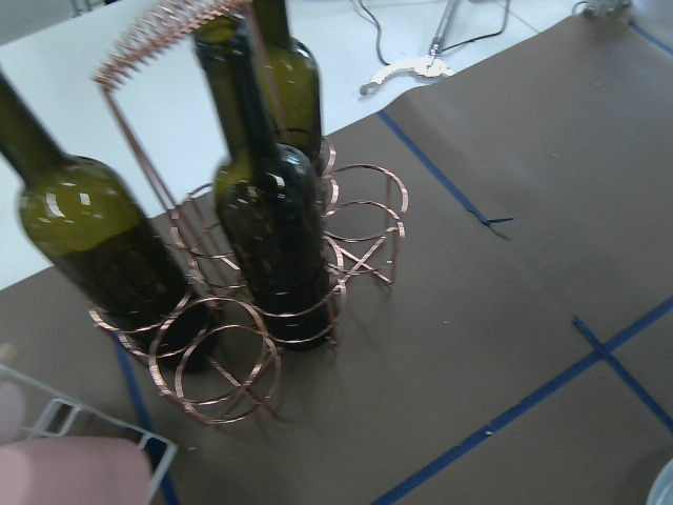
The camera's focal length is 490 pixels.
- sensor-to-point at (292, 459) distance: 434mm
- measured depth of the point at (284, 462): 432mm
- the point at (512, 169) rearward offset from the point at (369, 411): 132mm
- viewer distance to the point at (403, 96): 659mm
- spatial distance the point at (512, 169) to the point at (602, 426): 296mm
